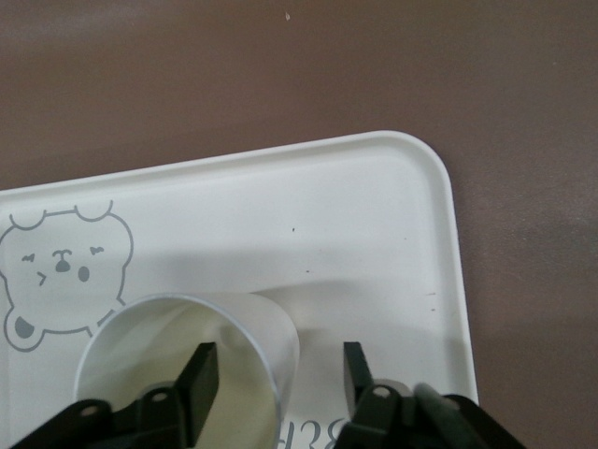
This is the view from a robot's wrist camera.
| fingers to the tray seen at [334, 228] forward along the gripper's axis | 4.0 cm |
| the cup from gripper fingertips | 5.9 cm |
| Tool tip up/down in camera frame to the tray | up |
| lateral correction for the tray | right |
